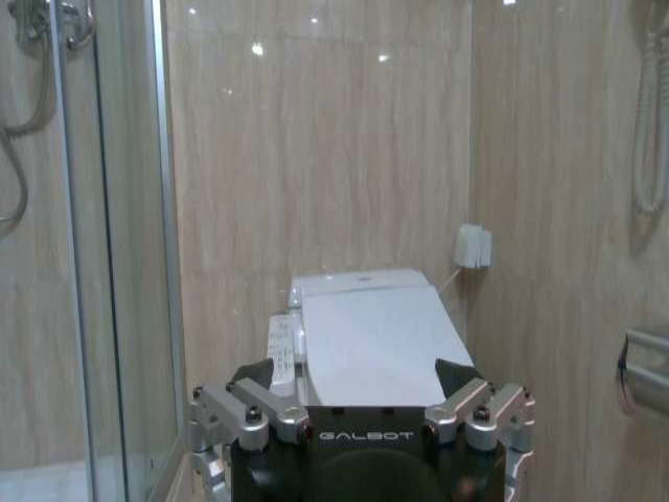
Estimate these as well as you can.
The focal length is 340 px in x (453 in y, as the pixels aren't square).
The range from the camera to the metal rail at [643, 361] is 59.8 centimeters.
The extra depth of point [238, 65] over point [280, 347] is 26.9 centimeters.
Point [512, 173] and the metal rail at [643, 361] sit about 53.8 centimeters from each other.
Seen from the camera, point [52, 433] lies at a depth of 102.9 centimeters.
The distance from the camera to point [512, 173] is 102.3 centimeters.
Point [374, 159] lies at roughly 118.2 centimeters from the camera.
The distance between the lens and point [182, 454] is 110.4 centimeters.
The estimated depth of point [251, 165] from the camera is 110.2 centimeters.
